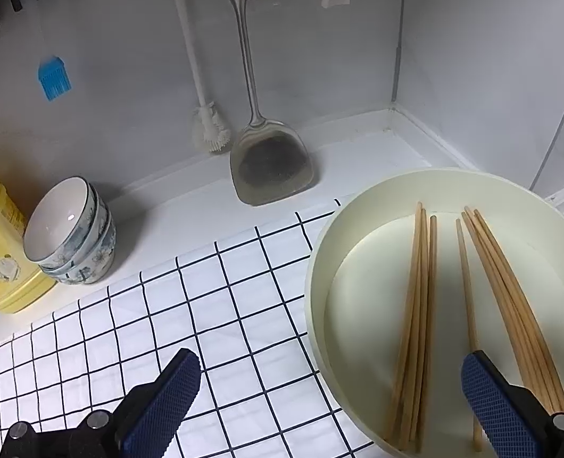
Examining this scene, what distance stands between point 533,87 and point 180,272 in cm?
41.2

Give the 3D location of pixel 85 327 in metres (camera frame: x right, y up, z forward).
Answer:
(-0.234, -0.106, 0.319)

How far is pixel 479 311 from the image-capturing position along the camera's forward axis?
9.89 inches

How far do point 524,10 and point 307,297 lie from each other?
33.1 centimetres

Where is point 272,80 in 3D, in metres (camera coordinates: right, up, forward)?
(-0.017, 0.191, 0.388)

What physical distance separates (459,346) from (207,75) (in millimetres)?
388

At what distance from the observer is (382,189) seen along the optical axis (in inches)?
11.78

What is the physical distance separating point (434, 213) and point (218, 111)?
28.4 cm

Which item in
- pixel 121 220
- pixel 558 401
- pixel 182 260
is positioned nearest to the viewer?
pixel 558 401

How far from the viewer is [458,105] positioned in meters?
0.343

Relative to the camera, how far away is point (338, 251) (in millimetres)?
292

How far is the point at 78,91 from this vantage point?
0.982ft

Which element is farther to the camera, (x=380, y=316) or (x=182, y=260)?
(x=182, y=260)

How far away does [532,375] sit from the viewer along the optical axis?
19.7 cm

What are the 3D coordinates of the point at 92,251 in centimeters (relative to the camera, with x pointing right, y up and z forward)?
(-21.5, -2.0, 32.3)

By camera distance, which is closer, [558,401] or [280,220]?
[558,401]

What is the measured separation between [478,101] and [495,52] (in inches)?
2.75

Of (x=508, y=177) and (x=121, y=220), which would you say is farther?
(x=121, y=220)

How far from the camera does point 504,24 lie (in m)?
0.223

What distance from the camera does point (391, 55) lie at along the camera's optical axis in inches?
16.14

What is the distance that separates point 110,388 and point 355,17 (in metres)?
0.516

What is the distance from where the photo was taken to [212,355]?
28.9cm

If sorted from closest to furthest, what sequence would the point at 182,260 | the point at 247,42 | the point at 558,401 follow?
the point at 558,401
the point at 247,42
the point at 182,260
